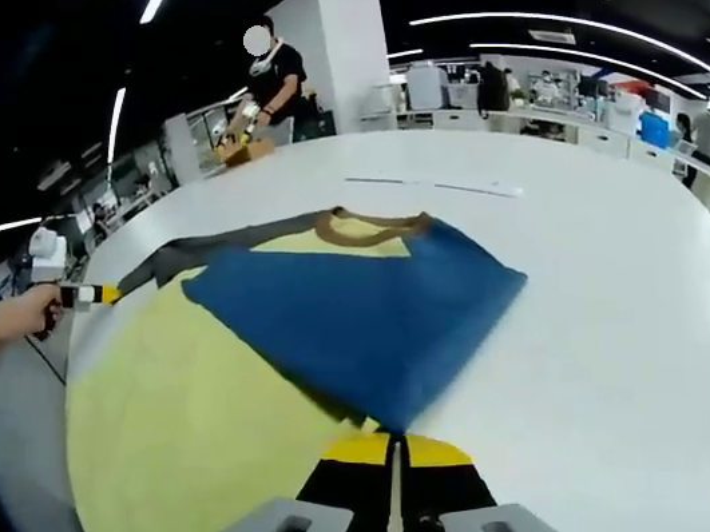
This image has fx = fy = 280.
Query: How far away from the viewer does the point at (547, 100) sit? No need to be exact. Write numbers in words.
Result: Three thousand seven hundred sixty-one millimetres
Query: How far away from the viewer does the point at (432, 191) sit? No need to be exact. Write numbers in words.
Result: Three hundred sixty-one millimetres
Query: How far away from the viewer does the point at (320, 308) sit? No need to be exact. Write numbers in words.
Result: One hundred ninety-four millimetres
